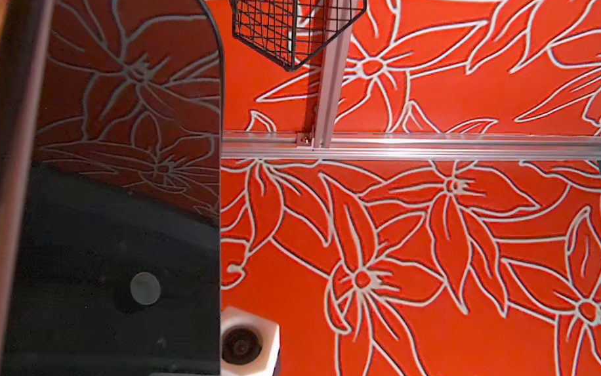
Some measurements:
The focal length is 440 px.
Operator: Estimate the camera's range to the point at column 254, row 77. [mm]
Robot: It's 693 mm away.
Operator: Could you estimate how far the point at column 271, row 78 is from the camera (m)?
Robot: Estimated at 0.697 m.
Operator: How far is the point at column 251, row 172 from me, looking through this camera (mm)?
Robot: That's 816 mm.
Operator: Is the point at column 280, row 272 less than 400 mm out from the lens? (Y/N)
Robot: N
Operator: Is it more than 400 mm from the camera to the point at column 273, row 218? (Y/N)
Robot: Y
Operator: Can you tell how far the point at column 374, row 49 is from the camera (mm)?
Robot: Roughly 647 mm.
